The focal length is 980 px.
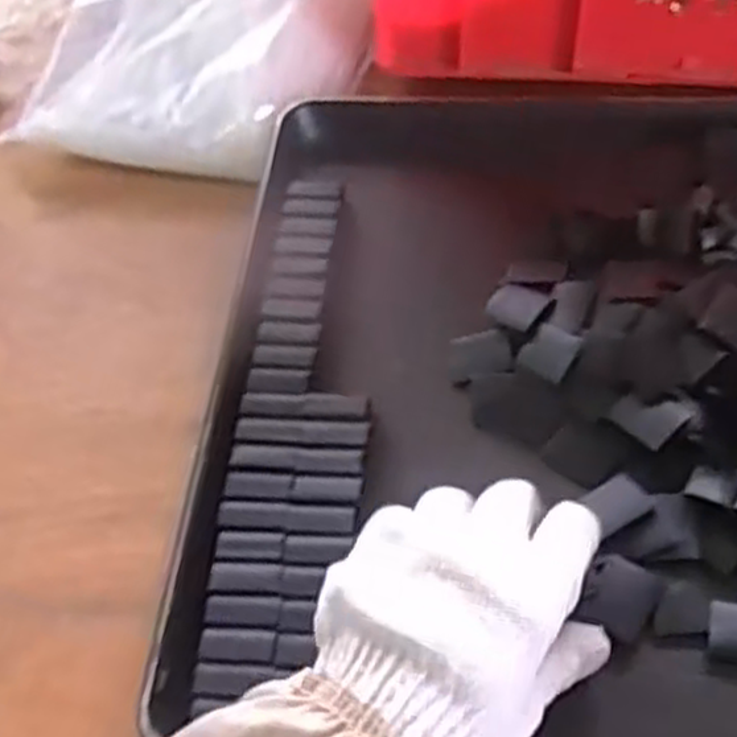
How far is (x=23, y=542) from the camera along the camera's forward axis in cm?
47.4

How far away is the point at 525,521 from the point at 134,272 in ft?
0.979

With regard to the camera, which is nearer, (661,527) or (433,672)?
(433,672)

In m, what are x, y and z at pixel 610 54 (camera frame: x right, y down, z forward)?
(0.149, -0.193, 0.605)

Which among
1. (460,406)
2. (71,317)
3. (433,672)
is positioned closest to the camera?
(433,672)

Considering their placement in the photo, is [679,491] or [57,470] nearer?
[679,491]

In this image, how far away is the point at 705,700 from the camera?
1.306ft

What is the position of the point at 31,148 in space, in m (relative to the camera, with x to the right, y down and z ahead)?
(-0.211, -0.137, 0.621)

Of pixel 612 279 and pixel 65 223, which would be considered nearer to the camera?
pixel 612 279

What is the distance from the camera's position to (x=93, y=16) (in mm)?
643

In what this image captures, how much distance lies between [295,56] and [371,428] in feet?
0.913

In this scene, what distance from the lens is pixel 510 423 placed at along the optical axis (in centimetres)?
47.7

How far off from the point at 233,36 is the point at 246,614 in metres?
0.374

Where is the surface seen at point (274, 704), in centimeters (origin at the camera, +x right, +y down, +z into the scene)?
(-3.0, 10.8, 31.4)

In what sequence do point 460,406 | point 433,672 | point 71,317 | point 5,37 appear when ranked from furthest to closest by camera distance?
point 5,37 → point 71,317 → point 460,406 → point 433,672

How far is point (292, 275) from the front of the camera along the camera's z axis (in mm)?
527

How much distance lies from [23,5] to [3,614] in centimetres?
49.8

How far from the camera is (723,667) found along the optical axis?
0.402 m

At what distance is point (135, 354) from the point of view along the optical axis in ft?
1.756

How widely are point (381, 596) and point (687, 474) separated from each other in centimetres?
17.8

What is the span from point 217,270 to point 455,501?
0.230 metres

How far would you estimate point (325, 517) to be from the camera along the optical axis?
1.462 feet

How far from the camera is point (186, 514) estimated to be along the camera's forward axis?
44.8 centimetres
